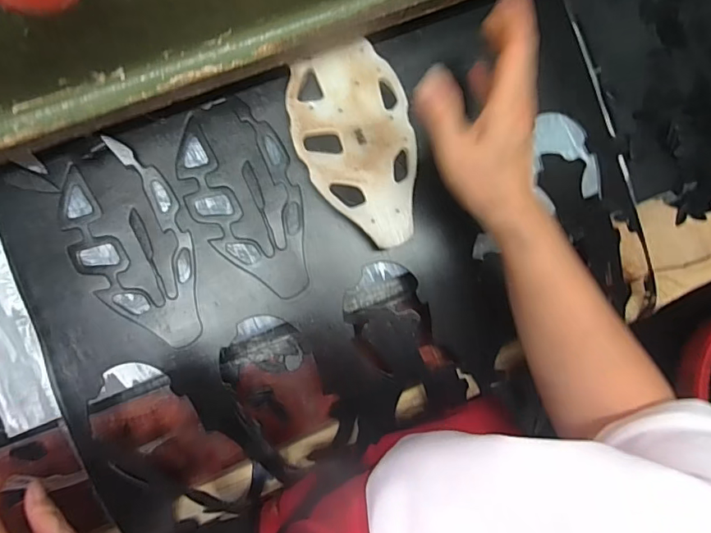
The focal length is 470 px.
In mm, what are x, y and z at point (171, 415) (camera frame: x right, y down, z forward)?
(-175, 142, 449)

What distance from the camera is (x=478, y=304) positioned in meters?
0.451

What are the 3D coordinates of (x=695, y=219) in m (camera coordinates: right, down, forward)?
(0.372, -0.052, 0.516)

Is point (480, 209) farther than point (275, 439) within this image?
No

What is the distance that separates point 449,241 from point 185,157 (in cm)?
24.4

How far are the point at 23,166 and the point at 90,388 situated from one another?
19.0cm

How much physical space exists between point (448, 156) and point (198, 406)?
0.295 meters

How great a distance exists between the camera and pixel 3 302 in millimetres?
383

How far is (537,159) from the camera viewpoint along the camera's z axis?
43.8 centimetres

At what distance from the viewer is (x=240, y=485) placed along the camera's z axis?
43.5cm

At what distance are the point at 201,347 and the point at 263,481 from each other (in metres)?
0.137

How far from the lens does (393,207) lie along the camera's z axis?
1.312 feet

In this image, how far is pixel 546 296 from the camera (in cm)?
35.0

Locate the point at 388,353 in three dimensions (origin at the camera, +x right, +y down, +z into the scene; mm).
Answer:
(30, 79, 424)

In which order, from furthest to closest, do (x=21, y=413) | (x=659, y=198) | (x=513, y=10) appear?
(x=659, y=198) > (x=21, y=413) > (x=513, y=10)

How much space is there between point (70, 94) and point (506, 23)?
1.011 feet

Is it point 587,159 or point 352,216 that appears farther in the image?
point 587,159

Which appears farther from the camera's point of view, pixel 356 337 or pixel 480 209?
pixel 356 337

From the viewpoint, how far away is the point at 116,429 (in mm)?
436

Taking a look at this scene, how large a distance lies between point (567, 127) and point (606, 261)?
0.456 ft

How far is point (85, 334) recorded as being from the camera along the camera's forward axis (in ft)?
1.279

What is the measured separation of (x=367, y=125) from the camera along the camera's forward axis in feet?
1.304

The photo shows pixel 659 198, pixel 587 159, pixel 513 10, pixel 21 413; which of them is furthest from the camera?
pixel 659 198
